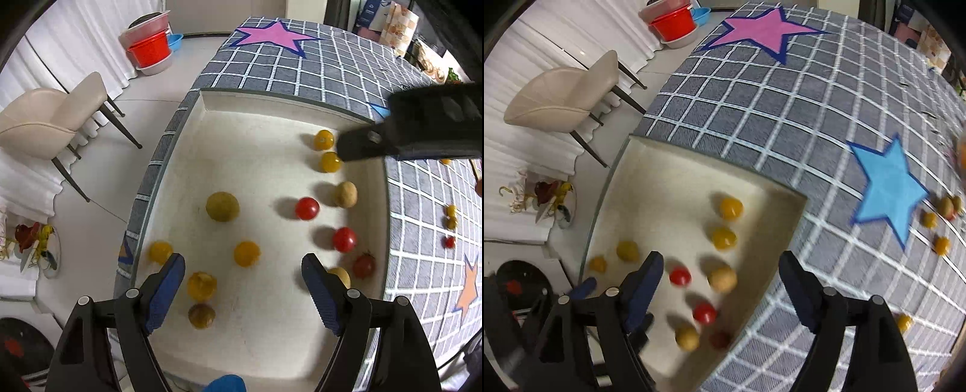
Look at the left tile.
How much larger is the depth of the shallow white rectangular tray @ (x=211, y=102) than that of the point at (x=238, y=247)?
52 millimeters
Is the point at (x=258, y=57) nearer to the point the photo was taken from than the point at (x=401, y=218)? (yes/no)
no
Please report the distance between the lens and the point at (x=151, y=161).
196 millimeters
For this image, determine the depth of the point at (x=319, y=142).
175 millimeters
please estimate depth for the point at (x=278, y=205)
167 millimeters
Report the depth value at the point at (x=193, y=272).
154 millimeters
